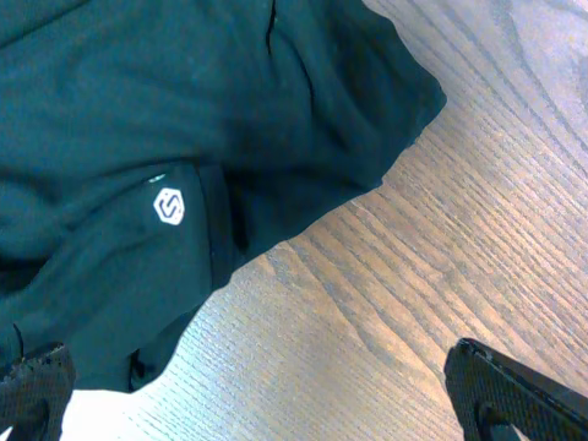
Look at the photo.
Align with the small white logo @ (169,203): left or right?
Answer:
That's left.
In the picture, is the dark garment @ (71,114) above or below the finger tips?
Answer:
The dark garment @ (71,114) appears above the finger tips in the picture.
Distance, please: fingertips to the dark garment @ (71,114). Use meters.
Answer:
Looks like 0.201 m.
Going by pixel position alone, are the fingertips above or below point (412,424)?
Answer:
The fingertips appear above point (412,424) in the picture.
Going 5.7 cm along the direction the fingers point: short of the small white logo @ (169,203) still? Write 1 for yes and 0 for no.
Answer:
1
